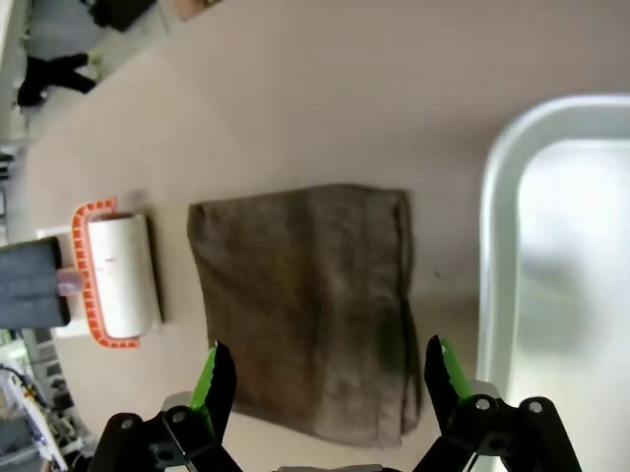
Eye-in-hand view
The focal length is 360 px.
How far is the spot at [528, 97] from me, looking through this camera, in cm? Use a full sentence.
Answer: The image puts the spot at [528, 97] at a depth of 14.2 cm.
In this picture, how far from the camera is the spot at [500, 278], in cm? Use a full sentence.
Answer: The scene depth at the spot at [500, 278] is 14.7 cm.
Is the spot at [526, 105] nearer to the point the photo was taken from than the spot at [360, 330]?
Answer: yes
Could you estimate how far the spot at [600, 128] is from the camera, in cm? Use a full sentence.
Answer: The range from the camera to the spot at [600, 128] is 11.7 cm.
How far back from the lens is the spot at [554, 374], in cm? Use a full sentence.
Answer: From the viewpoint of this photo, the spot at [554, 374] is 15.1 cm away.
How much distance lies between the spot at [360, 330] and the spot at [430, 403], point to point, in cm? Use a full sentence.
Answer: The straight-line distance between the spot at [360, 330] and the spot at [430, 403] is 6.4 cm.
